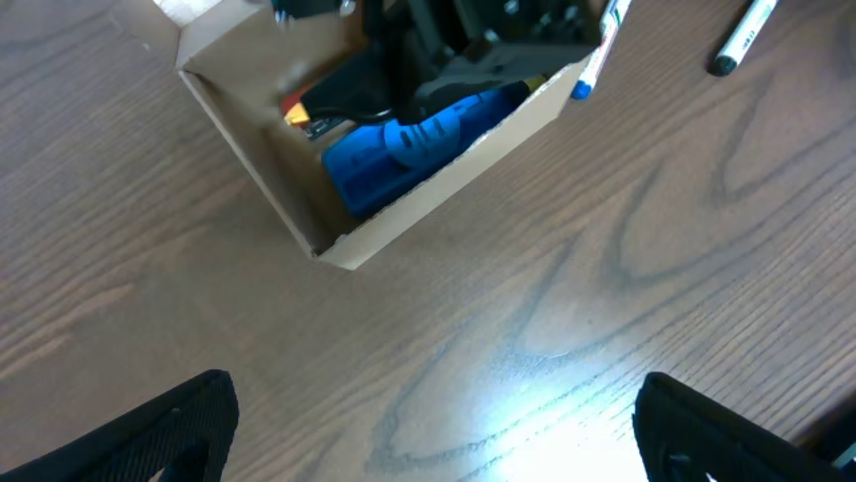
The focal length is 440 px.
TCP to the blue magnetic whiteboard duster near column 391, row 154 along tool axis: 22.6 centimeters
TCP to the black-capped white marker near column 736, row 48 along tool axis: 27.1 centimeters
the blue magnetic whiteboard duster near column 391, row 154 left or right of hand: left
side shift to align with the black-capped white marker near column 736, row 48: right: 22.1 centimeters
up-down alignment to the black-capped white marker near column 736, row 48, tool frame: up: 6.1 centimeters
